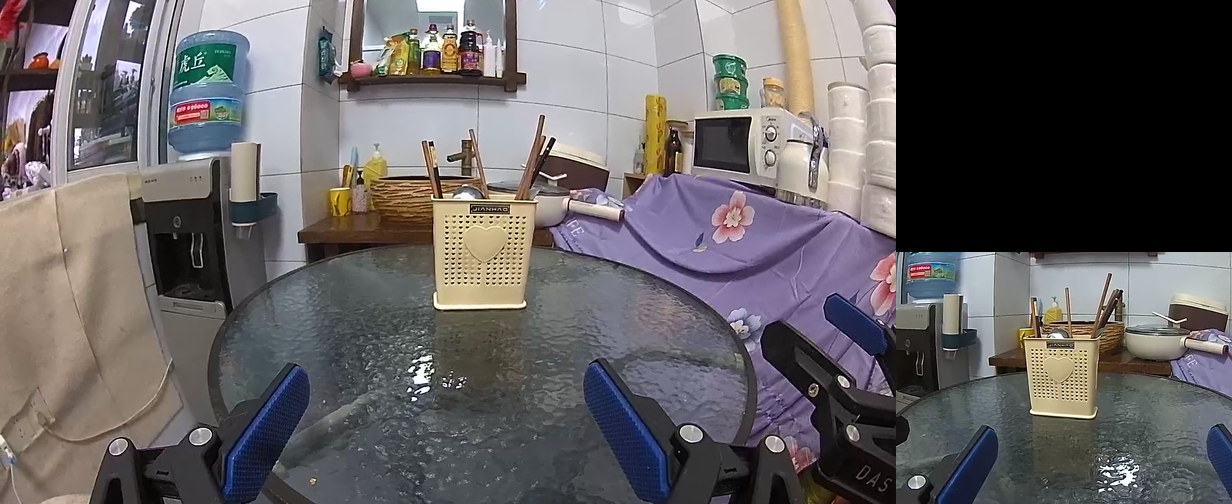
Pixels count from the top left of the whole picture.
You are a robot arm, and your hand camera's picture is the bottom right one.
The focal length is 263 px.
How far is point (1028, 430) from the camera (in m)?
0.439
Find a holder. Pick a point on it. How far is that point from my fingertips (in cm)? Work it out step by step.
Where the fingertips would meet: pixel (1103, 423), depth ≈ 12.9 cm
Holder: pixel (1064, 375), depth ≈ 48.6 cm
Ahead = object depth - fingertip depth = 48.6 - 12.9 = 35.7 cm
Right of the fingertips ≈ -7.0 cm
Down from the fingertips ≈ 1.0 cm
Straight-line distance = sqrt(ahead^2 + right^2 + down^2) = sqrt(35.7^2 + (-7.0)^2 + 1.0^2) = 36.4 cm
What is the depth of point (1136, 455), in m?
0.366
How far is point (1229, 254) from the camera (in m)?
1.312
